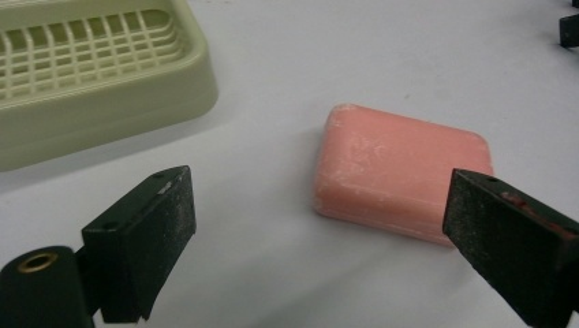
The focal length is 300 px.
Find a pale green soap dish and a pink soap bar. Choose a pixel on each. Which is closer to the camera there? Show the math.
Pale green soap dish: pixel (64, 44), depth ≈ 16.8 cm
Pink soap bar: pixel (391, 155), depth ≈ 12.4 cm
Comparison: 12.4 < 16.8
Closer to the camera: pink soap bar
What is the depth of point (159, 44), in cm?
17.4
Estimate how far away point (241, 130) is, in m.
0.163
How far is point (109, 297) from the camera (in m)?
0.062
